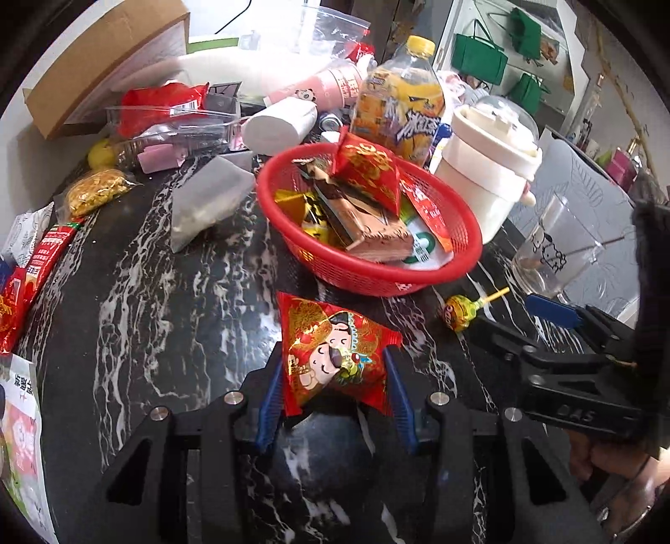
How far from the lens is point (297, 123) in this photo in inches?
11.29

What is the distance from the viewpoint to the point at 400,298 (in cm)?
19.6

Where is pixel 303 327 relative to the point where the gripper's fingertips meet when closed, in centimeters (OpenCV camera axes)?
(-1.3, -1.5, -1.7)

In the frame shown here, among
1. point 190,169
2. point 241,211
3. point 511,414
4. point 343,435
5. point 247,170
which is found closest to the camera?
point 511,414

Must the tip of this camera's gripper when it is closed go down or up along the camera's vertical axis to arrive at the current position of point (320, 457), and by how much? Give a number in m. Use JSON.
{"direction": "down", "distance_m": 0.059}

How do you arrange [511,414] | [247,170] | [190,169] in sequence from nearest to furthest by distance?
[511,414]
[247,170]
[190,169]

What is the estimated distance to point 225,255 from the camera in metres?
0.191

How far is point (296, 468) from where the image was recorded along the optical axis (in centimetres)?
10.9

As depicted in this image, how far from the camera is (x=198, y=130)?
0.262 m

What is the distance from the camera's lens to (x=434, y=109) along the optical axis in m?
0.221

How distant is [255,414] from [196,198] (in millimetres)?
165

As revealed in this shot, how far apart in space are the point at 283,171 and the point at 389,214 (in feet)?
0.300

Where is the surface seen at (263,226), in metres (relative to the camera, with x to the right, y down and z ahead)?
(-0.062, -0.050, 0.219)

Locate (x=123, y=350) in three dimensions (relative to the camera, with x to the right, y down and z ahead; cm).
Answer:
(-13.9, 4.4, 12.3)

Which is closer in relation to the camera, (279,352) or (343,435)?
(279,352)

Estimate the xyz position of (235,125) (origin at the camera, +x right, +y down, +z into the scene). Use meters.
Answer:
(-0.129, -0.208, 0.276)

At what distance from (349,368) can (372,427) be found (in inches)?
2.23

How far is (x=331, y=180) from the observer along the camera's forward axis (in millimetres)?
166

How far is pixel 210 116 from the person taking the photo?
0.860ft

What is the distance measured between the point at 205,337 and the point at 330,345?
0.286 ft

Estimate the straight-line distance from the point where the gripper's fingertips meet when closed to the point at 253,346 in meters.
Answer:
0.053

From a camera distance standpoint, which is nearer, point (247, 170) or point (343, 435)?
point (343, 435)

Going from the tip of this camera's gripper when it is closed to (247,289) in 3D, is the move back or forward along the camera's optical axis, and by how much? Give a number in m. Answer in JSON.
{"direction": "forward", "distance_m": 0.045}

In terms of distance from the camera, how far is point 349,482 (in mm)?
108

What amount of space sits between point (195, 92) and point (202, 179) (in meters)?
0.241

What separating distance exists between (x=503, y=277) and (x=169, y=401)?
0.323 m

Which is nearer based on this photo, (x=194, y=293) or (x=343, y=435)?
(x=343, y=435)
